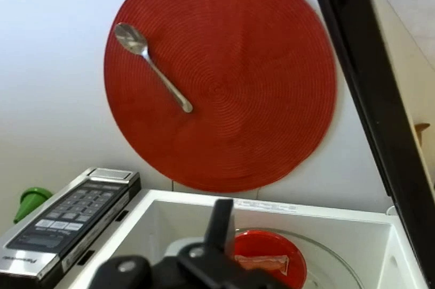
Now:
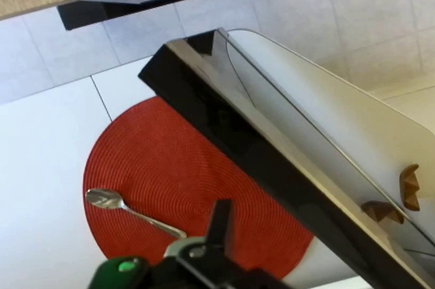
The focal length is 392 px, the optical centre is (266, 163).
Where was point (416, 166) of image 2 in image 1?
[427, 125]
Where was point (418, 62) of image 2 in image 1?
out of view
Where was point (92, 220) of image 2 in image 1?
[109, 55]
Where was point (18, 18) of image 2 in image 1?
out of view
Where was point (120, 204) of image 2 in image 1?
[143, 52]
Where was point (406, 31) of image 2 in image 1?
out of view
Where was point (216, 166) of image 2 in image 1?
[248, 51]
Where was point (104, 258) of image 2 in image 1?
[105, 101]
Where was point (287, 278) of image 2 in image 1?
[264, 189]
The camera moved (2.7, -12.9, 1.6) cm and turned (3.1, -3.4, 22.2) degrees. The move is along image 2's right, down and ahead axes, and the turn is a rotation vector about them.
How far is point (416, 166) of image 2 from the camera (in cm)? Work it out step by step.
Match in image 1: (427, 125)
Lens distortion: small
Without the rotation = (427, 125) rotated by (-3.1, 3.4, -22.2) degrees = (430, 82)
Disparity in y = 82 − 166 = -84 px
Pixels from centre = 82 − 163 = -81 px
Depth = (focal length × move down − pixels from centre × move ahead) ÷ disparity = (392 × (-12.9) − (-81) × 1.6) ÷ (-84) = (-5056.8 − (-129.6)) ÷ (-84) = -4927.2 ÷ (-84) = 58.7 cm
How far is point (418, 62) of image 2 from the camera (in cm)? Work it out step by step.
Match in image 1: out of view, so can't triangulate
Depth ≈ 124.8 cm
